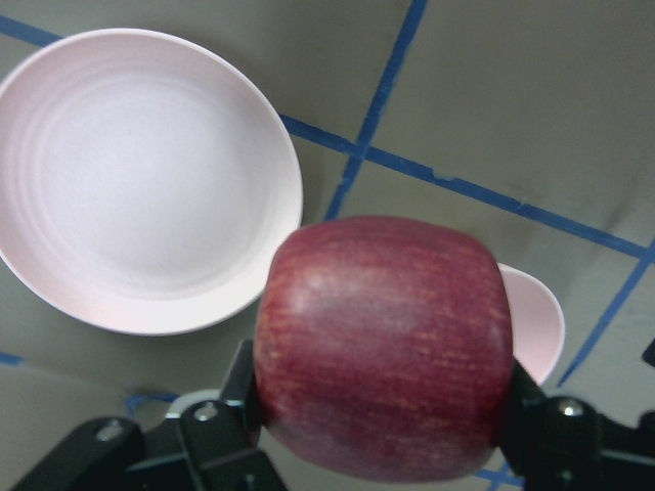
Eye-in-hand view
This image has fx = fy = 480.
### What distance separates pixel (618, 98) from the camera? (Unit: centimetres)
32.7 cm

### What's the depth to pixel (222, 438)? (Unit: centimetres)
9.8 cm

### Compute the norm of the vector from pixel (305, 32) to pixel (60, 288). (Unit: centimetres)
23.7 cm

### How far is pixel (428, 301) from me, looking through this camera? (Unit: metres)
0.113 m

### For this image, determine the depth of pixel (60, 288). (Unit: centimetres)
32.7 cm

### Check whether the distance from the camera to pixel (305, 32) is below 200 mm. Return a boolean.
False

